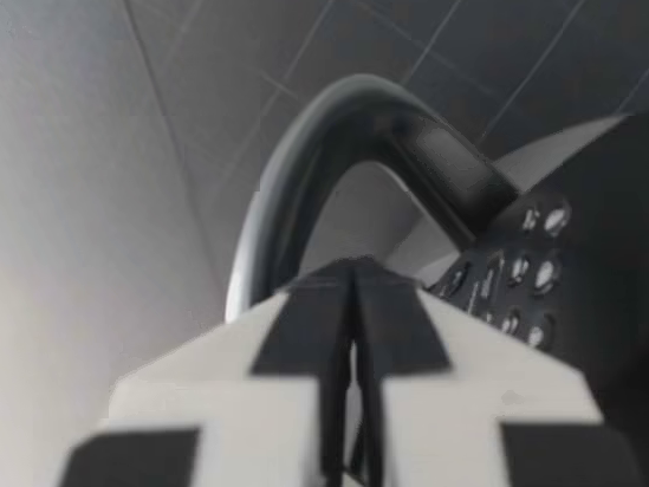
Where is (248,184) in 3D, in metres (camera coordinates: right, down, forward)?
(-0.036, -0.028, 0.360)

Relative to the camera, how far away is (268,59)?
0.34 m

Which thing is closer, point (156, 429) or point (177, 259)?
point (156, 429)

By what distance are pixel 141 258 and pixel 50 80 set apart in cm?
9.2

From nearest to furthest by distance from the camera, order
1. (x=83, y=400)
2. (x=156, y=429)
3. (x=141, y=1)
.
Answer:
(x=156, y=429), (x=141, y=1), (x=83, y=400)

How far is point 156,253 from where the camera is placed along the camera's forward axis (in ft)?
1.21

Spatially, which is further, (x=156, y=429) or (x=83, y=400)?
(x=83, y=400)

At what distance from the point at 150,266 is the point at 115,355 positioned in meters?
0.06

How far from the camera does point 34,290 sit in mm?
374

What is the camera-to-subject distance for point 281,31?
33.1 centimetres

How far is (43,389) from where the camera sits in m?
0.40

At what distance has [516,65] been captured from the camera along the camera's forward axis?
35.0 cm

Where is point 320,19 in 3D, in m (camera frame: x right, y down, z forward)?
(-0.002, -0.098, 0.331)

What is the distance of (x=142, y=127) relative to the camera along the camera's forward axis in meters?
0.34

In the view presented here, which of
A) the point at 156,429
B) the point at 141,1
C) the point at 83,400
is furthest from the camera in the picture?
the point at 83,400

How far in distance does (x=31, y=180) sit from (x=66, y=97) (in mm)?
43

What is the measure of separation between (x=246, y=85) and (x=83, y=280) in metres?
0.13

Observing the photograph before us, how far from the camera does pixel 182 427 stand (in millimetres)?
61

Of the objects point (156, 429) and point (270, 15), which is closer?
point (156, 429)

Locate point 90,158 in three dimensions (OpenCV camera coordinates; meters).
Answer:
(-0.106, -0.038, 0.347)

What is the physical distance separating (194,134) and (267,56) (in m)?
0.05

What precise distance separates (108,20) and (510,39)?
0.18m

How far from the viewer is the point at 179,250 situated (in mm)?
370
